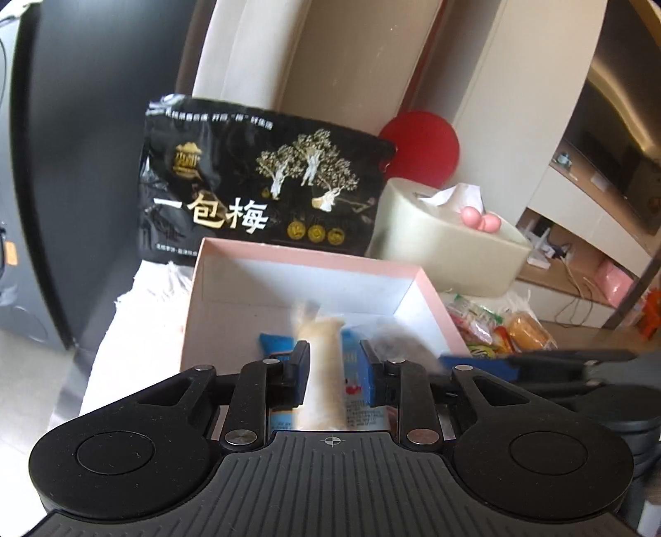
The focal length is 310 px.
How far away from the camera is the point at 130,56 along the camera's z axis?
0.812 ft

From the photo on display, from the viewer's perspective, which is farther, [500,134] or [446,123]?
[500,134]

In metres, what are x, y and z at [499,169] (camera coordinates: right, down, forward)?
(0.563, -0.346, 0.883)

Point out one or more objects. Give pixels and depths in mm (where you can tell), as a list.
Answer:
- open pink cardboard box [434,297]: 259 mm
- blurred pale rice-cracker packet [320,364]

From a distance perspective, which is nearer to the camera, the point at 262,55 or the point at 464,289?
the point at 262,55

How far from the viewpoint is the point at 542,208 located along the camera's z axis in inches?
39.81

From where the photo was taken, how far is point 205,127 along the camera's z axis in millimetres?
225

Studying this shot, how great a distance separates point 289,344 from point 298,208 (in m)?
0.13

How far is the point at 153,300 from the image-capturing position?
9.49 inches

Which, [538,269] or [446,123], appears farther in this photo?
[538,269]

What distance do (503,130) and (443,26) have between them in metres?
0.47

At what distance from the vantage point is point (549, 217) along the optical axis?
1.05m

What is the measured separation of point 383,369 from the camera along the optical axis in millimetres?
107

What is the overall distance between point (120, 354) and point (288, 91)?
0.59m

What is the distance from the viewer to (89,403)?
0.15 metres

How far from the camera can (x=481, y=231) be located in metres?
0.34

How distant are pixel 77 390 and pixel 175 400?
0.80 meters

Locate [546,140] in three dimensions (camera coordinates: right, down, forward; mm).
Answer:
(753, -461, 813)
